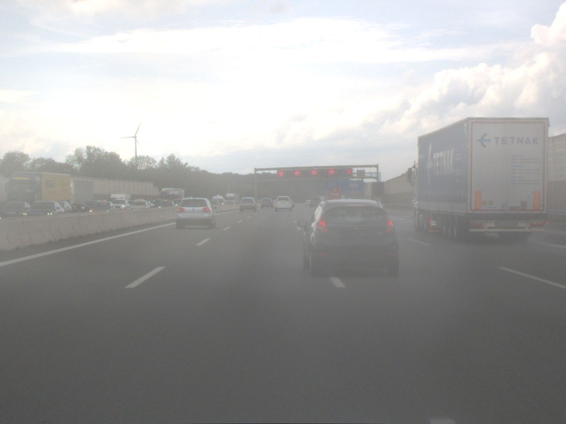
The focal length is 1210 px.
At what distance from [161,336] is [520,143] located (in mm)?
25771

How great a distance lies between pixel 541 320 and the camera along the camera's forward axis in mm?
15102

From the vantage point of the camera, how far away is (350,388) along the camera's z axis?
9.65 meters

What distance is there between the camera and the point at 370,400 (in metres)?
8.97

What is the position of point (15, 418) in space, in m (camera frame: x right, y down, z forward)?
(-1.86, 1.43, 8.42)

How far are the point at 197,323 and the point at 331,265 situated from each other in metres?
6.93

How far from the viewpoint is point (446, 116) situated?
124ft

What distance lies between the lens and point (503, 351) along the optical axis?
40.3 feet

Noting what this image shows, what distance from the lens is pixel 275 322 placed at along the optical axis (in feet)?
48.0

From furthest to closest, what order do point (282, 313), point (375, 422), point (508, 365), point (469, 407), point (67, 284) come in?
1. point (67, 284)
2. point (282, 313)
3. point (508, 365)
4. point (469, 407)
5. point (375, 422)

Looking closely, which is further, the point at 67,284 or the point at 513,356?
the point at 67,284

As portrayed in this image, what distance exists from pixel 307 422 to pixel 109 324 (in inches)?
258

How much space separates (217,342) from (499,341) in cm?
294

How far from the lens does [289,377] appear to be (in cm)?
1033

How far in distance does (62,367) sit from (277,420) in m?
3.13

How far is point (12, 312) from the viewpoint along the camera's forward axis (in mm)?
15765

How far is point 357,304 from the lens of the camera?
55.7 ft

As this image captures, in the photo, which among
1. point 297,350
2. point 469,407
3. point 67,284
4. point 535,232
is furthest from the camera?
point 535,232

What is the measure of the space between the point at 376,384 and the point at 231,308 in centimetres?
671

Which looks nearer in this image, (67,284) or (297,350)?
(297,350)

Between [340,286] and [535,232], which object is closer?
[340,286]

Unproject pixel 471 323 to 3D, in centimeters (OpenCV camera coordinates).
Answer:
(227, 133, 1465)

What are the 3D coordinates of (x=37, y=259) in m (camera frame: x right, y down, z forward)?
(-5.87, 1.13, 28.94)
